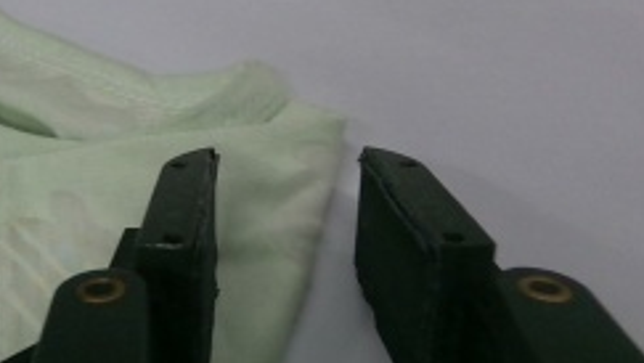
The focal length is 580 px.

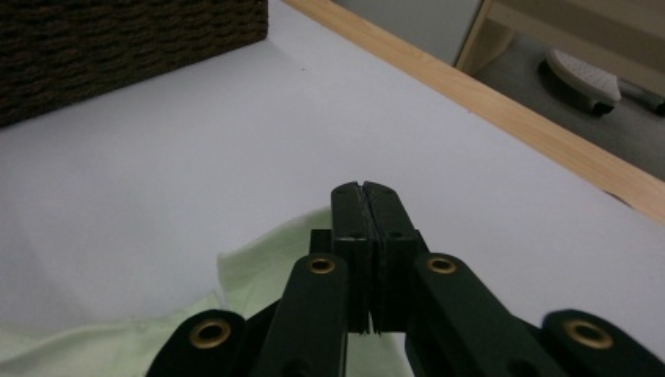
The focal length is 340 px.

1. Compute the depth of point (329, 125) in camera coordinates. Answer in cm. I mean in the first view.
12.2 centimeters.
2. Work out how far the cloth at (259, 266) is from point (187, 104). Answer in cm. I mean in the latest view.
16.2 centimeters.
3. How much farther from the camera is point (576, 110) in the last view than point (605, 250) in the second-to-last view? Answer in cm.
137.0 centimeters.
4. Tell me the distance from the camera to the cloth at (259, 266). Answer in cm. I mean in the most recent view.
19.9 centimeters.
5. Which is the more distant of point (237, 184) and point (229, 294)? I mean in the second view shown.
Point (237, 184).
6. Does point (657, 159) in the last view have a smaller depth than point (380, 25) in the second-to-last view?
No.
